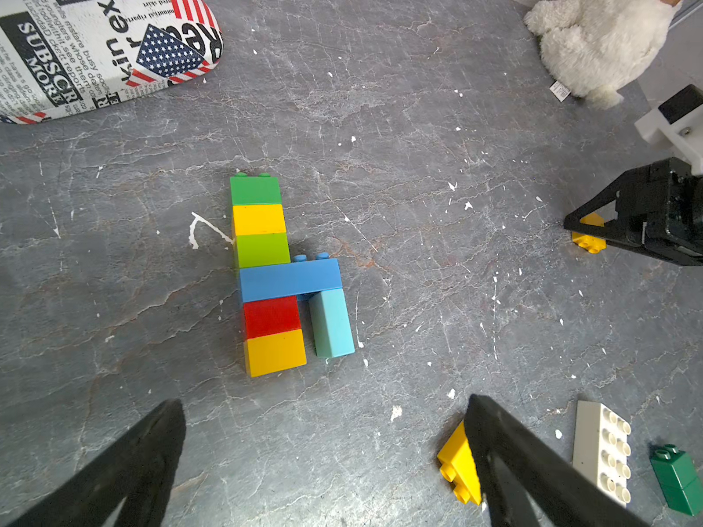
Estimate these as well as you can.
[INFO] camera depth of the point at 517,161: 362 millimetres
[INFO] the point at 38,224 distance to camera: 157 millimetres
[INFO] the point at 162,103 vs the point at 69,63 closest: The point at 69,63
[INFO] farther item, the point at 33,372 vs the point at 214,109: The point at 214,109
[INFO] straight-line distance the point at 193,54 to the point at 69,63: 74 millimetres
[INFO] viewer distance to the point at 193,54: 198 millimetres
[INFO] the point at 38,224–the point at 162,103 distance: 112 millimetres
